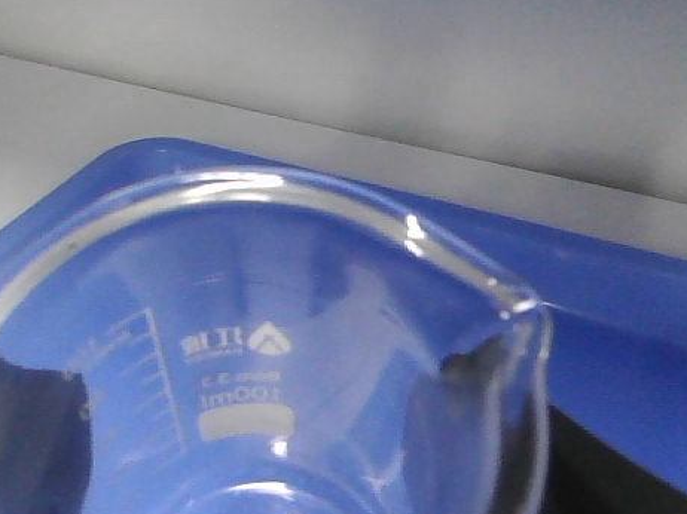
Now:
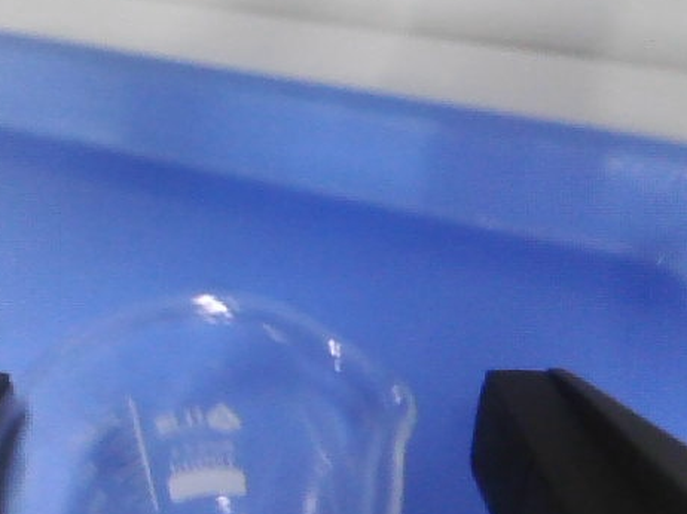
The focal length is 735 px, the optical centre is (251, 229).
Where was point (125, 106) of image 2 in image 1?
hidden
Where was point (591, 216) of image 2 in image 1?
[628, 309]
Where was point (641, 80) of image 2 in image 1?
[678, 211]
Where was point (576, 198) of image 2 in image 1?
[617, 295]
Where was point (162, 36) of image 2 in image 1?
[303, 148]
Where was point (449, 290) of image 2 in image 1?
hidden
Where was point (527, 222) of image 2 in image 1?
[581, 309]
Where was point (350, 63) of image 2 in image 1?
[449, 180]
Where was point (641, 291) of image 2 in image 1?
[662, 365]
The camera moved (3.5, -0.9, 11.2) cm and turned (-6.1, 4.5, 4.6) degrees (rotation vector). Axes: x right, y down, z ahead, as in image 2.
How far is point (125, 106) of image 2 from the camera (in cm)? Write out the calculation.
In image 1: hidden, so can't triangulate
Depth ≈ 29.3 cm
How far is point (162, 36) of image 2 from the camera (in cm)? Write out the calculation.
In image 1: (303, 148)
Lens distortion: small
With the camera's turn undone = (303, 148) rotated by (6.1, -4.5, -4.6) degrees = (236, 66)
Shift in x = 236 − 162 = 74 px
Pixels from centre = 236 − 251 = -15 px
Depth = (focal length × move right − pixels from centre × move ahead) ÷ shift = (735 × 3.5 − (-15) × 11.2) ÷ 74 = (2572.5 − (-168)) ÷ 74 = 2740.5 ÷ 74 = 37.0 cm
